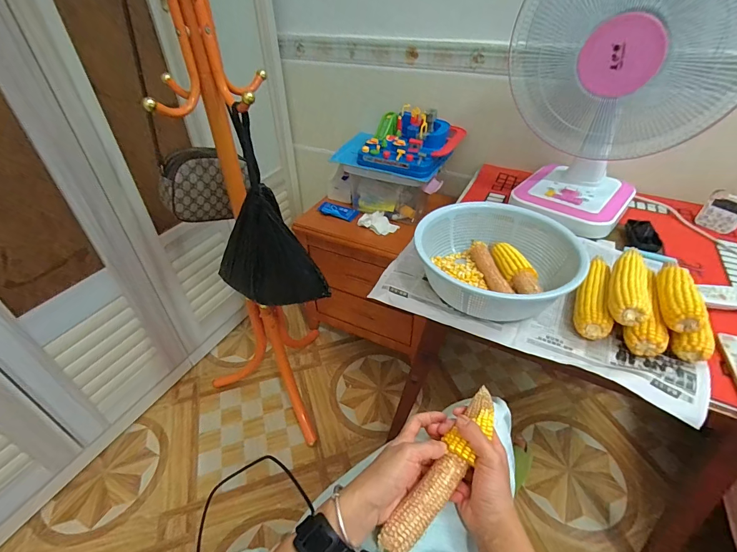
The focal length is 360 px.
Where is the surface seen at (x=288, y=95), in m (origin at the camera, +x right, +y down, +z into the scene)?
(-0.301, -0.678, 1.350)

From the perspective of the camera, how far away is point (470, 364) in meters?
1.34

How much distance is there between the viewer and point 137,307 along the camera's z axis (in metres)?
1.07

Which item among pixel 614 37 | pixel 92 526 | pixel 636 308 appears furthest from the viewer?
pixel 92 526

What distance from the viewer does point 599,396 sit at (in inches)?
47.94

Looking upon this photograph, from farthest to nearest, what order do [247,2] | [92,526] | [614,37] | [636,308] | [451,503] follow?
[247,2] → [92,526] → [614,37] → [636,308] → [451,503]

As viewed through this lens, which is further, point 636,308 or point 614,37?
point 614,37

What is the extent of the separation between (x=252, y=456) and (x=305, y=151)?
3.782 feet

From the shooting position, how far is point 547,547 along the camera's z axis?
2.951 feet

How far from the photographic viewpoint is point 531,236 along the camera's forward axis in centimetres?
74.8

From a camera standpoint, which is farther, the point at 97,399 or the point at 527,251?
the point at 97,399

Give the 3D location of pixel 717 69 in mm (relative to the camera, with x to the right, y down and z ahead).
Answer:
(619, -366, 638)

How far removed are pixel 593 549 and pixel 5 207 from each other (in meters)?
1.56

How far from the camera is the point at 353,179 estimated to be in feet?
3.74

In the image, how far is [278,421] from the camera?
1.17m

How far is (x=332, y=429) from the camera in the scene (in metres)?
1.14

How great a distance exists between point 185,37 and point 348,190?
26.18 inches

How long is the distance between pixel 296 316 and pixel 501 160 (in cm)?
120.4

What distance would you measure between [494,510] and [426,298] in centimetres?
37.4

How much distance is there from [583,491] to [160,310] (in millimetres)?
1350

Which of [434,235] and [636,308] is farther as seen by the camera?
[434,235]

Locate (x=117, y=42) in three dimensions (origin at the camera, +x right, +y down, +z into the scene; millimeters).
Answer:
(-570, -530, 816)

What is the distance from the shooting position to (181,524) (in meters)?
0.95
